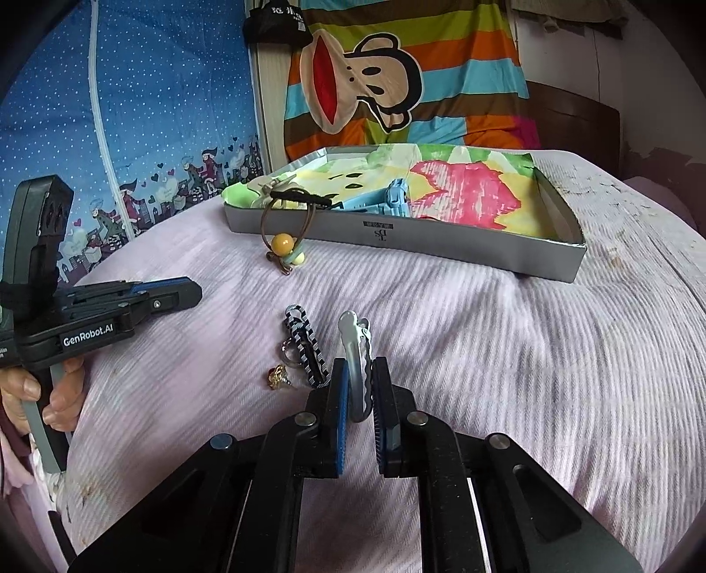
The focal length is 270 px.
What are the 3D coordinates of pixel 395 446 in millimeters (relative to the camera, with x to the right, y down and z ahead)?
(11, 41, 67)

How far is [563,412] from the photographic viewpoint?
85 mm

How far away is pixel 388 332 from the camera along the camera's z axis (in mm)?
152

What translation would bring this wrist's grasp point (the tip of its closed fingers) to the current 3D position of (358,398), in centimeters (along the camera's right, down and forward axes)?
(0.0, 0.6, -2.0)

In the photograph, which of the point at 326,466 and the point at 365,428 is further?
the point at 365,428

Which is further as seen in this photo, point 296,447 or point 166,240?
point 166,240

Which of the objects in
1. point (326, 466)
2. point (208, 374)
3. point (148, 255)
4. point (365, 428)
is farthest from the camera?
point (148, 255)

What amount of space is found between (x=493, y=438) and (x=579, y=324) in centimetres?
10.7

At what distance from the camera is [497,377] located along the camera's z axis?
0.368 ft

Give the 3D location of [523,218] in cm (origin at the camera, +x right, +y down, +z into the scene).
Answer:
(17.8, -8.3, 23.9)

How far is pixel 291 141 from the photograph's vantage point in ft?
4.189

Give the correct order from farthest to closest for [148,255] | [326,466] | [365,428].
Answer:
[148,255], [365,428], [326,466]

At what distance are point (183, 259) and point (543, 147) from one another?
1653 millimetres

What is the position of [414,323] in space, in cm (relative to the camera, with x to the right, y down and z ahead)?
(3.3, 1.5, 15.0)

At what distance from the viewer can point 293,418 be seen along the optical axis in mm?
76

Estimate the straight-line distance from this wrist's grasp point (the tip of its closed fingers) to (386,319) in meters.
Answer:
0.041

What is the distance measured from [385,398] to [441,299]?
89mm

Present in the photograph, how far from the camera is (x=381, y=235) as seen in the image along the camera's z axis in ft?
0.676

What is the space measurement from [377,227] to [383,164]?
23.2 centimetres

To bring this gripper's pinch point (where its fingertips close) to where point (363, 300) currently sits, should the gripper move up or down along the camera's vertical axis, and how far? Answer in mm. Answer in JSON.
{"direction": "up", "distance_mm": 34}

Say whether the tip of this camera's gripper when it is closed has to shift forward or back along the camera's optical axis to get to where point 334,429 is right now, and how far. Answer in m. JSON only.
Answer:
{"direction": "back", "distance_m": 0.056}

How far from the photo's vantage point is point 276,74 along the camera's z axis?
1.025 m

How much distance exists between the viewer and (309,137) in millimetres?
1228

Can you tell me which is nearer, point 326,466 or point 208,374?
point 326,466

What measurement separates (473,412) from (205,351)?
0.155 meters

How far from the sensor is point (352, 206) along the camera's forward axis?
0.778 ft

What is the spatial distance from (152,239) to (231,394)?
0.232m
